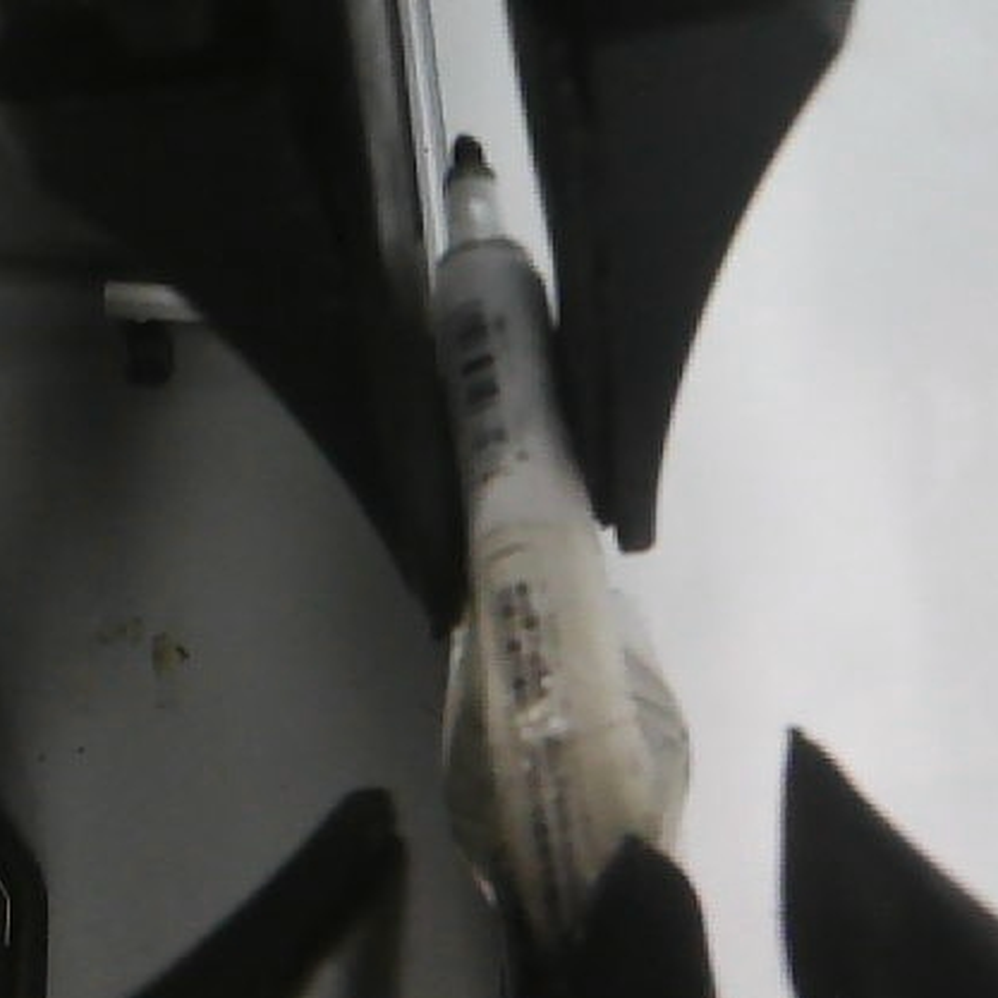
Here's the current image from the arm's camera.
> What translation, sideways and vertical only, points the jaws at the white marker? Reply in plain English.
The in-plane displacement between the gripper axis and the white marker amounts to 0.004 m to the left and 0.012 m up.
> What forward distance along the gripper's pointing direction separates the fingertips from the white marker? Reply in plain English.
Measured along the approach axis, the fingertips are short of the white marker by 0.006 m.
